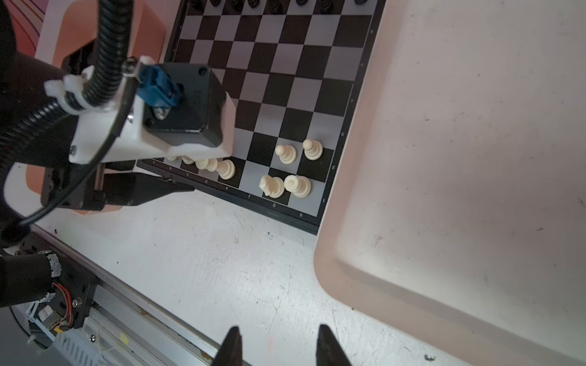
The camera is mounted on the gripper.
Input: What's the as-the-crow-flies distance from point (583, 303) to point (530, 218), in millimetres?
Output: approx. 54 mm
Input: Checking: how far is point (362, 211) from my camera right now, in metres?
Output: approx. 0.229 m
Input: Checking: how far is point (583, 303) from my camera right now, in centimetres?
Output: approx. 17.6 cm
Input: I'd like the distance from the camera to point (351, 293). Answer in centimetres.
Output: approx. 20.6 cm
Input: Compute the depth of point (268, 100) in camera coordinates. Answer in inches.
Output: approx. 10.1 in
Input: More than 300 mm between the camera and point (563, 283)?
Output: no
